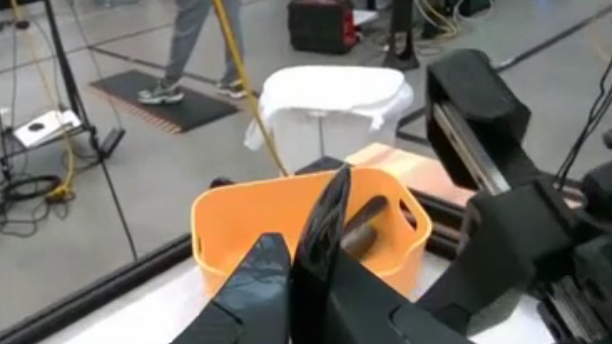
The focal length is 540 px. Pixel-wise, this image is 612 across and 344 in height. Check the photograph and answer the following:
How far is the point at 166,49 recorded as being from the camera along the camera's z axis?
4.46 metres

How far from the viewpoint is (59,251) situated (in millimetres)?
2091

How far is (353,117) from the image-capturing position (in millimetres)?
1610

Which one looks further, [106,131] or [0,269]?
[106,131]

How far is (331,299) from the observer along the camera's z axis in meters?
0.08

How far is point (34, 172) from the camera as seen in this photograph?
8.790 feet

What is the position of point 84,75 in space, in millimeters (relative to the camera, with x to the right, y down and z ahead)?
(-1745, -758, 4066)

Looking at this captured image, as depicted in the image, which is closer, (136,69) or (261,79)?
(261,79)

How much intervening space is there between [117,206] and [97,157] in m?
0.56

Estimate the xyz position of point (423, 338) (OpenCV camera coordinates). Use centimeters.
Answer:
(1.4, 2.0, 6.6)

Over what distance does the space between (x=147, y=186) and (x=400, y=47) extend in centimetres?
200.6

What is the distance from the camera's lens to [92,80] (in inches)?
158.20

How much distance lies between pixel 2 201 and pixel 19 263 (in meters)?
0.56

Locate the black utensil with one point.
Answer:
(328, 219)

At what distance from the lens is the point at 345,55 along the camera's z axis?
12.710 feet

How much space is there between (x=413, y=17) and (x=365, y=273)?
3811 mm

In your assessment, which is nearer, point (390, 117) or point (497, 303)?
point (497, 303)

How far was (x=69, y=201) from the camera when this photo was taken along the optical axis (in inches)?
96.65
